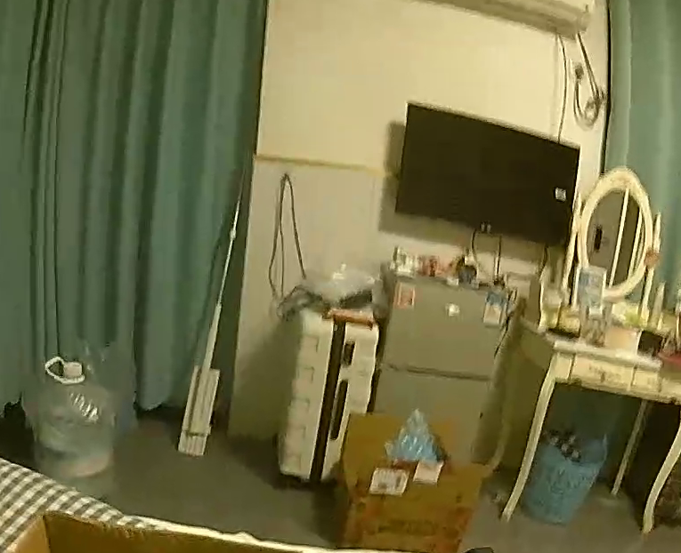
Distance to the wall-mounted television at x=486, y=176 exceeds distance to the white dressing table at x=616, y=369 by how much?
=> Approx. 27cm
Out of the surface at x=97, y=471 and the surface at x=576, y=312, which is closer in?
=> The surface at x=97, y=471
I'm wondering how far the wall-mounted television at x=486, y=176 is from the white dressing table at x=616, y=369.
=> Approx. 85cm
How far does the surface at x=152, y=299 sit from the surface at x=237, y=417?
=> Approx. 60cm
